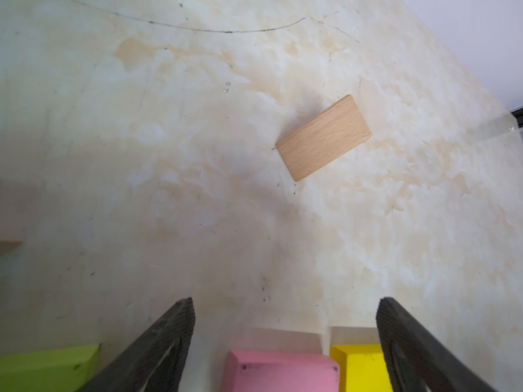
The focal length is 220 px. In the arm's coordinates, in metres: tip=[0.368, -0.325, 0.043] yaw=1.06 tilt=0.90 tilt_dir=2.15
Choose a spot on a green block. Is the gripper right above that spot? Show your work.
Green block: at (31, 366)
Where the gripper would land: (255, 301)
Offset right in the picture ≈ -0.081 m
Offset up in the picture ≈ -0.011 m
Picture right, in the arm's axes = (cos(yaw), sin(yaw)) = (cos(1.06), sin(1.06)) = (0.489, 0.872)
Picture up, in the arm's axes = (-sin(yaw), cos(yaw)) = (-0.872, 0.489)
Move = offset right × picture right + offset up × picture up = -0.081 × (0.489, 0.872) + (-0.011) × (-0.872, 0.489) = (-0.030, -0.076) m
Goal = tip + move = (0.368, -0.325) + (-0.030, -0.076) = (0.338, -0.401) m
Distance to move = √((-0.030)² + (-0.076)²) = 0.082 m
Lined up (within 0.02 m)? 0.082 ≥ 0.02, so no
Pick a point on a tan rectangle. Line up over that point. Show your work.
Tan rectangle: at (323, 137)
Where the gripper would land: (255, 301)
Offset right in the picture ≈ 0.034 m
Offset up in the picture ≈ 0.091 m
Picture right, in the arm's axes = (cos(yaw), sin(yaw)) = (cos(1.06), sin(1.06)) = (0.489, 0.872)
Picture up, in the arm's axes = (-sin(yaw), cos(yaw)) = (-0.872, 0.489)
Move = offset right × picture right + offset up × picture up = 0.034 × (0.489, 0.872) + 0.091 × (-0.872, 0.489) = (-0.063, 0.074) m
Goal = tip + move = (0.368, -0.325) + (-0.063, 0.074) = (0.305, -0.251) m
Distance to move = √((-0.063)² + 0.074²) = 0.097 m
Lined up before moving (within 0.02 m)? 0.097 ≥ 0.02, so no
